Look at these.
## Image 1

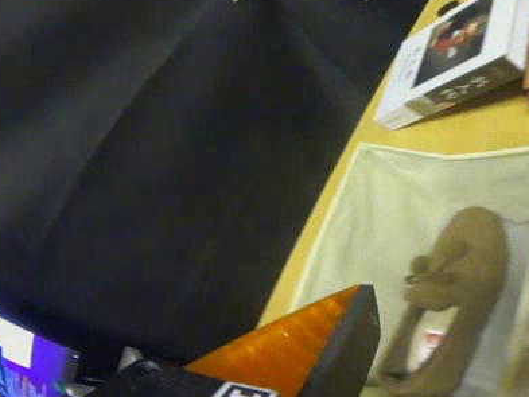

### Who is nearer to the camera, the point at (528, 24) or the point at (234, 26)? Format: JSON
{"value": "point at (528, 24)"}

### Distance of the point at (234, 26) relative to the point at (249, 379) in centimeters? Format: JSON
{"value_cm": 104.0}

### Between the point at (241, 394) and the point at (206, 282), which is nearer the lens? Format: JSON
{"value": "point at (241, 394)"}

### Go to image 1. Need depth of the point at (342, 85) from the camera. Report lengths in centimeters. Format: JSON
{"value_cm": 112.9}

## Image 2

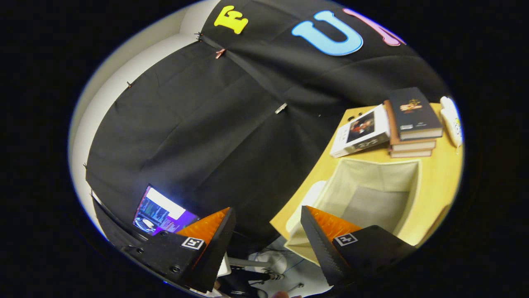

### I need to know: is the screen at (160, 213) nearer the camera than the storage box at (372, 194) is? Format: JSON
{"value": false}

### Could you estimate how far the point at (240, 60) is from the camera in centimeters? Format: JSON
{"value_cm": 83.1}

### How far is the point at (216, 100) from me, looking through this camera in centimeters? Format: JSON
{"value_cm": 81.7}

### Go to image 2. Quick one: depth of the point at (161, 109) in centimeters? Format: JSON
{"value_cm": 66.3}

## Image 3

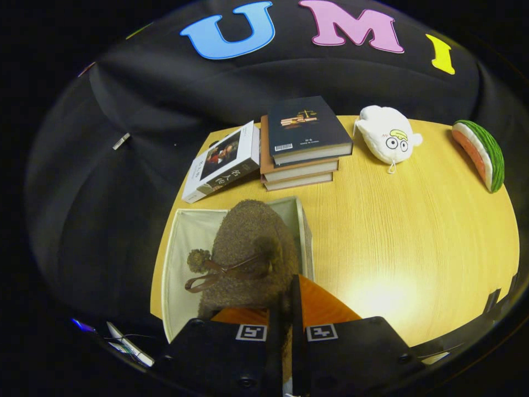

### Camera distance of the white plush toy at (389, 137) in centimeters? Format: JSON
{"value_cm": 32.3}

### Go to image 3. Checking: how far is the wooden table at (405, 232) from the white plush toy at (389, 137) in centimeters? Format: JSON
{"value_cm": 24.7}

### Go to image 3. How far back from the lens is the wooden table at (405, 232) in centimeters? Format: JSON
{"value_cm": 28.0}

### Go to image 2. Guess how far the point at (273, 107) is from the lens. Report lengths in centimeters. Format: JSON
{"value_cm": 97.7}

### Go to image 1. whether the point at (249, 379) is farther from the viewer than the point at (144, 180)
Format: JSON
{"value": false}

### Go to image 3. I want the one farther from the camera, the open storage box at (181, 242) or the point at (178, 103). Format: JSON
{"value": "point at (178, 103)"}

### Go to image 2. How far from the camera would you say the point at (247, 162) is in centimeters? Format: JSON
{"value_cm": 88.1}

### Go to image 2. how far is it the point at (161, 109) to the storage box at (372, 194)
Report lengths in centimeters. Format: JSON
{"value_cm": 118.8}

